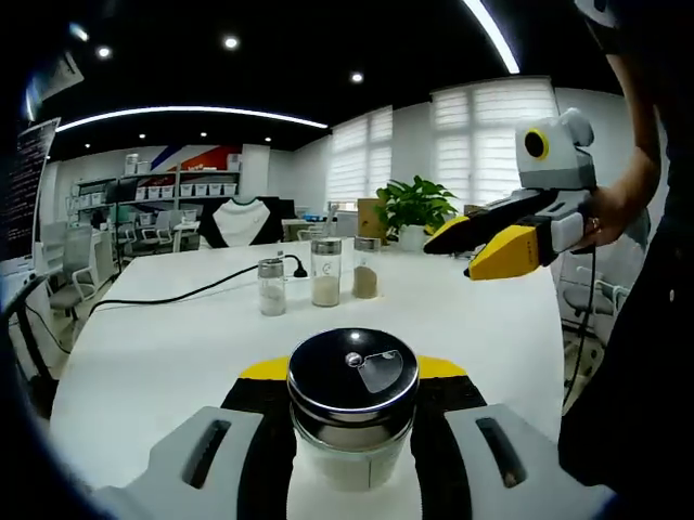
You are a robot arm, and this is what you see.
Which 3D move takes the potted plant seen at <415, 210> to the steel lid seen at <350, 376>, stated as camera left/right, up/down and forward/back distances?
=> left 0.28m, down 0.25m, back 0.92m
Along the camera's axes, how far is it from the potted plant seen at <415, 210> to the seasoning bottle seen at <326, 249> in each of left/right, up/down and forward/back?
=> left 0.32m, down 0.20m, back 0.60m
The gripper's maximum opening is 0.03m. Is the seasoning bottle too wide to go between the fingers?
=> yep
